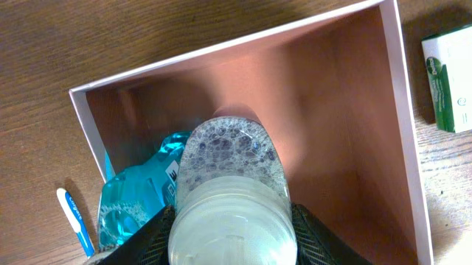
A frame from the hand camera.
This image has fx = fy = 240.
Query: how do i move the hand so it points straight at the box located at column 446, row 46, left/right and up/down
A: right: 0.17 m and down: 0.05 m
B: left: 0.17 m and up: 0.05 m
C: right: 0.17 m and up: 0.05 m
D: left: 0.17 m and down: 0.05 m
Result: C
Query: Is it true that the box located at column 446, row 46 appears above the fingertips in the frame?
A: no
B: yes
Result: B
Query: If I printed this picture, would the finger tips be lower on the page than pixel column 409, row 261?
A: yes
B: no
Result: B
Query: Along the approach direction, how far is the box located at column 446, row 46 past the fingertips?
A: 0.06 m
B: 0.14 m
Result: B
